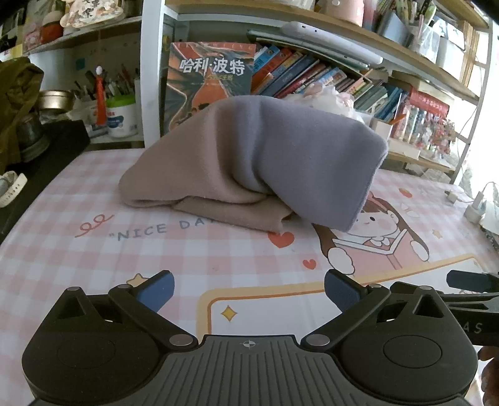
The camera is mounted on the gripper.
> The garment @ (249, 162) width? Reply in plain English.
The garment @ (249, 162) is roughly 0.159 meters across.
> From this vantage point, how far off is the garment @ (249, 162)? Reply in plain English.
The garment @ (249, 162) is at a depth of 0.277 meters.
